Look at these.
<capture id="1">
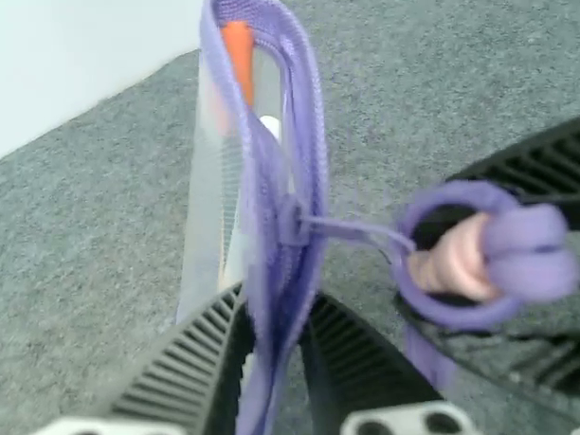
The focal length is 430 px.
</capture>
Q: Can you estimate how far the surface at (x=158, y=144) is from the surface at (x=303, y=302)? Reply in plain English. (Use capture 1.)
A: Estimated: 35.0cm.
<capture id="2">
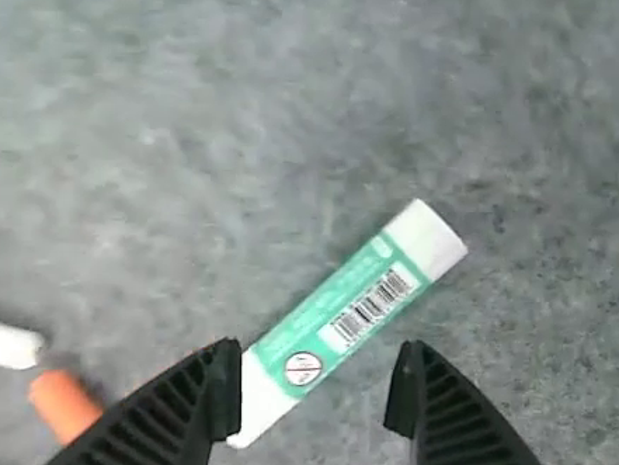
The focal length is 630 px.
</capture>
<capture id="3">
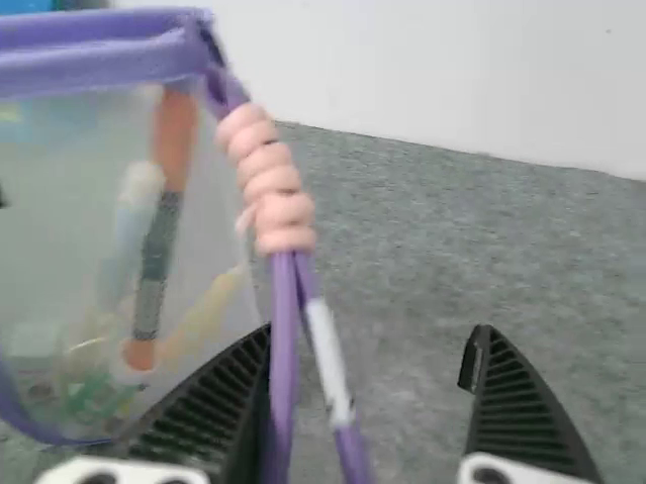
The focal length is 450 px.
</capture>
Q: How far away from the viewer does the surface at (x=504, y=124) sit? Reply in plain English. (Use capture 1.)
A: The camera is 39.7cm from the surface at (x=504, y=124).
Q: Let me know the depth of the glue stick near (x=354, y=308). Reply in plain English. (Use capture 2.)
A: That's 16.7cm.
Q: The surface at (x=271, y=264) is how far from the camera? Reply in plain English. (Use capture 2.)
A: I'd estimate 18.8cm.
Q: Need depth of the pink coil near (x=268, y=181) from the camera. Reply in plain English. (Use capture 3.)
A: Estimated at 11.3cm.
